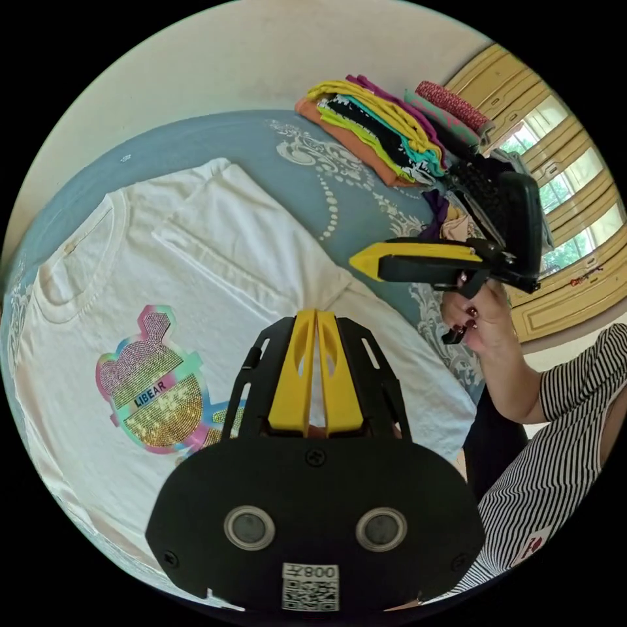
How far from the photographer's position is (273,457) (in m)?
0.05

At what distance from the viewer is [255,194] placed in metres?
0.23

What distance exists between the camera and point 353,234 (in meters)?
0.29

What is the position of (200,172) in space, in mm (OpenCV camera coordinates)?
(-192, -243, 209)

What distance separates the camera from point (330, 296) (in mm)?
239

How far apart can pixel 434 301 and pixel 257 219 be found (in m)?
0.35

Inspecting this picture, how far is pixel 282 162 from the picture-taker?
290mm

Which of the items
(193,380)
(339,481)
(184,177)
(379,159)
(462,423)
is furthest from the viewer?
(379,159)

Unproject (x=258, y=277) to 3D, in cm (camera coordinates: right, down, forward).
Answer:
(-6.8, -5.0, 21.0)

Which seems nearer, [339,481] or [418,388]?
[339,481]

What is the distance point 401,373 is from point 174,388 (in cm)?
29.2

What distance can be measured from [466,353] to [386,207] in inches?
14.81

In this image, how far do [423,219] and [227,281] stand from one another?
0.51m

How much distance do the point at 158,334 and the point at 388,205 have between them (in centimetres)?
49.6

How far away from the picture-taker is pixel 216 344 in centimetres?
17.7

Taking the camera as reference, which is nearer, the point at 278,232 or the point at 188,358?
the point at 188,358

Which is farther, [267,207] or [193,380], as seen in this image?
[267,207]

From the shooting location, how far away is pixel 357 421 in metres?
0.06

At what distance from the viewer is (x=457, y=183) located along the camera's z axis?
1.702 feet

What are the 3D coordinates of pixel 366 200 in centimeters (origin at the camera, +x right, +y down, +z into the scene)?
(10.9, -25.5, 34.0)

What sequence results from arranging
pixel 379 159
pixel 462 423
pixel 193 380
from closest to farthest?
pixel 193 380 < pixel 462 423 < pixel 379 159

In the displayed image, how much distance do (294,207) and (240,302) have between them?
0.18 m

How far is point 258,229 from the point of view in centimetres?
22.3
